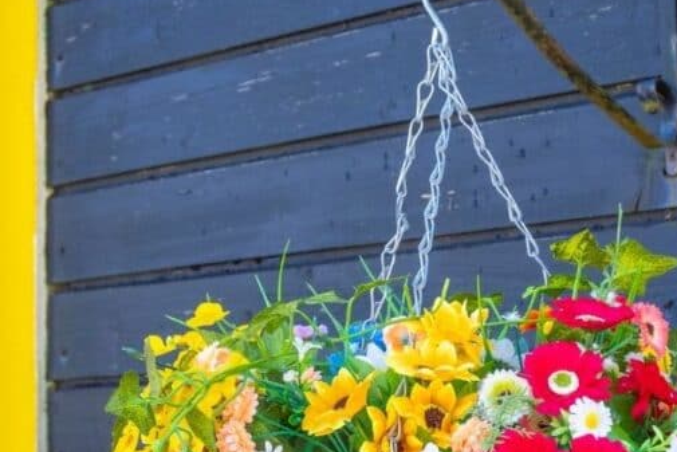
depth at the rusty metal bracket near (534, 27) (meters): 2.0
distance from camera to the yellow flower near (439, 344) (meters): 1.7
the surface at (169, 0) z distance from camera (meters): 2.8
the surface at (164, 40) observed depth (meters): 2.8
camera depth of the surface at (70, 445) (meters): 2.8
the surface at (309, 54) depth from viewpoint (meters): 2.6
